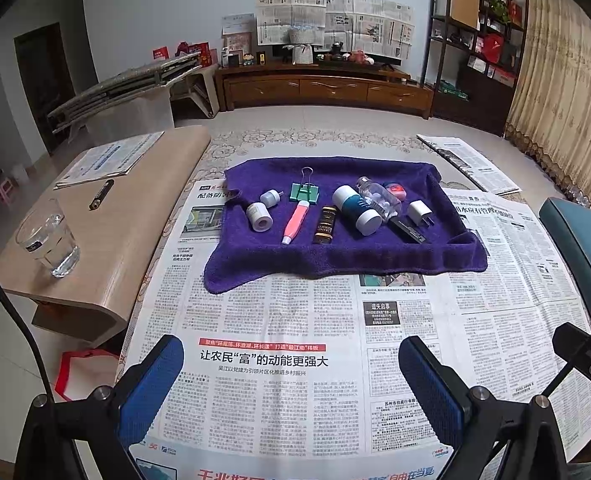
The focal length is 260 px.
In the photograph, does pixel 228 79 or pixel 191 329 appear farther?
pixel 228 79

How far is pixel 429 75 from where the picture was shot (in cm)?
191.8

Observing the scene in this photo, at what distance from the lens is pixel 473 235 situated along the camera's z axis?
30.0 centimetres

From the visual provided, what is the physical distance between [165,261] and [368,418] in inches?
12.42

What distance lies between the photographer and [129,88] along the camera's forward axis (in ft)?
3.118

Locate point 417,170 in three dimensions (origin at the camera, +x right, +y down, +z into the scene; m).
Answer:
(0.224, -0.132, 0.428)

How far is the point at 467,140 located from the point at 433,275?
2.151 m

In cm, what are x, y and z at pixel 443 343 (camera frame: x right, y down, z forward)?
(17.0, 11.3, 24.2)

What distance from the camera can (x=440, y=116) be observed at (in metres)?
1.974

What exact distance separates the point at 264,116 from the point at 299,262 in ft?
5.964

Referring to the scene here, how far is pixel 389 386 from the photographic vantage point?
0.702 ft

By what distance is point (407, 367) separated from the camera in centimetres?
9.1

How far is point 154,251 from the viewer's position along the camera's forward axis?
0.342 meters

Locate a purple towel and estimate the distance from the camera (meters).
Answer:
(337, 254), 0.293 meters

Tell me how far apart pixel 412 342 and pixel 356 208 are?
266 mm

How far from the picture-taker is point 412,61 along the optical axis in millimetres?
1851

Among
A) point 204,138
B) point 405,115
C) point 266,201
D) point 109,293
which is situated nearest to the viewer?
point 109,293

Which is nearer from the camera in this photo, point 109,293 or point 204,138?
point 109,293
